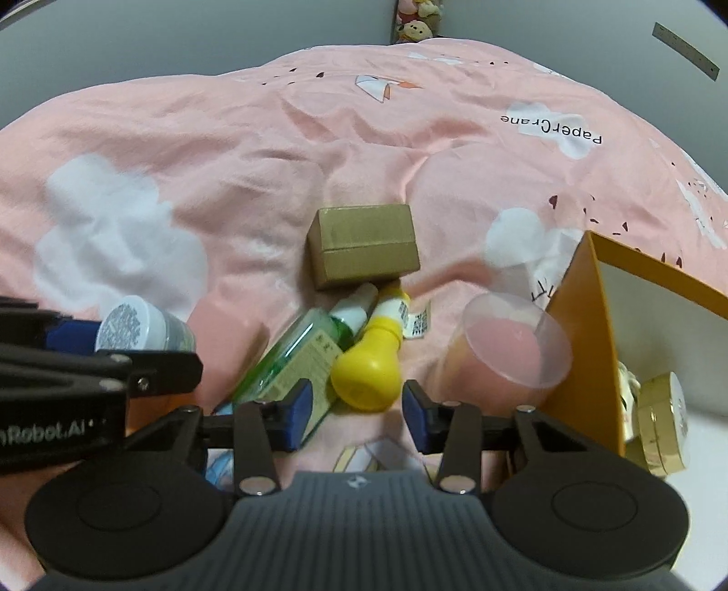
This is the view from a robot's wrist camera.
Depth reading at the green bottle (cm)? The green bottle sits about 18.6 centimetres away.
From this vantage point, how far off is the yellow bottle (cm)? Somewhere near 17.1 centimetres.
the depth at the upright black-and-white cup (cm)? No upright black-and-white cup in view, so I can't say.
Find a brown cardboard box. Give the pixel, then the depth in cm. (364, 245), 19.4 centimetres
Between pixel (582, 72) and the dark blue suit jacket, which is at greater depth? This image doesn't seem to have a dark blue suit jacket in it.
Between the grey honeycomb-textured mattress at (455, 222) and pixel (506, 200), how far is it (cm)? I can't tell, because I don't see any grey honeycomb-textured mattress.
